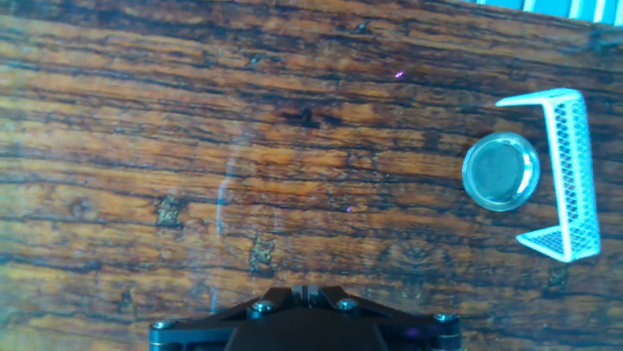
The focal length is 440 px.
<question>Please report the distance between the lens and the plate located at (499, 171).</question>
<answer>Maybe 35.3 cm.</answer>
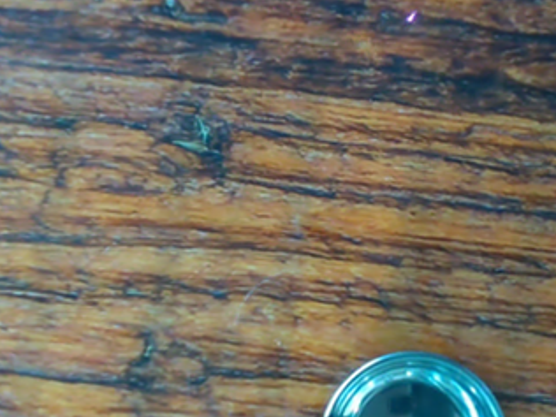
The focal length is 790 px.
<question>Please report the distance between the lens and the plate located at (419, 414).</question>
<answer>Maybe 24.5 cm.</answer>
